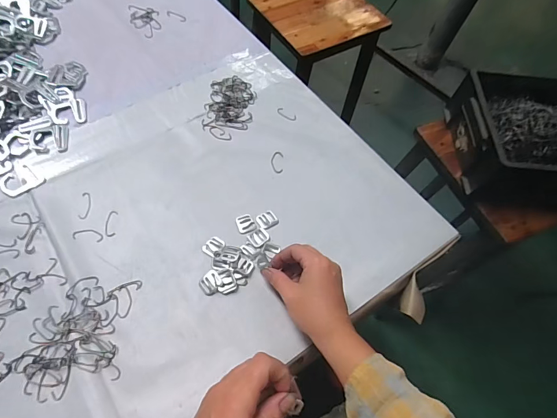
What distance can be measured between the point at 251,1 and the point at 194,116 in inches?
24.33

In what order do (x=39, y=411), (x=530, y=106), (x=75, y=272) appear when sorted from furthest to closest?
(x=530, y=106) → (x=75, y=272) → (x=39, y=411)

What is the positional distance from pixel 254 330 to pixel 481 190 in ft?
1.812

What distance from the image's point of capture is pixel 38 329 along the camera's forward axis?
1.250 feet

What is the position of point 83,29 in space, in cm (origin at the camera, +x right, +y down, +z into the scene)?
(-36.2, -33.3, 63.0)

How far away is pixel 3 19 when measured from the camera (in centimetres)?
58.5

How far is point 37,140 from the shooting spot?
495 millimetres

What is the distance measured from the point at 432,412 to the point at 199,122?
1.522 ft

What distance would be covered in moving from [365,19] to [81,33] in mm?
709

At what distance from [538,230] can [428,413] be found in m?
0.573

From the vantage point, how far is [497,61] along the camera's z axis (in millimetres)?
1886

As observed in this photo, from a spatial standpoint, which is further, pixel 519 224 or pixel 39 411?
pixel 519 224

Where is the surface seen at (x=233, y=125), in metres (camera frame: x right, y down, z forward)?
(-0.072, -0.130, 0.558)

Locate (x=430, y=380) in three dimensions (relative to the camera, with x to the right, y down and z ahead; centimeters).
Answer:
(48.9, 56.0, 122.2)

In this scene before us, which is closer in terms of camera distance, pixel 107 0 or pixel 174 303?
pixel 174 303

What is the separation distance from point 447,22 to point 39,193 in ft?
5.849

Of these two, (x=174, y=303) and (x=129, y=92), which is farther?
(x=129, y=92)

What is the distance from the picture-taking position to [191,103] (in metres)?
0.567

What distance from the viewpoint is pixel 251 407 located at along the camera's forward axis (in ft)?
0.866

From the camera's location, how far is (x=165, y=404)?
0.363m

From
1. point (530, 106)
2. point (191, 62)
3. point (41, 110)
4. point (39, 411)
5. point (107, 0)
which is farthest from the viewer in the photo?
point (530, 106)

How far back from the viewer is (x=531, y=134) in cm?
70.6

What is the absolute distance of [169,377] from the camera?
14.82 inches
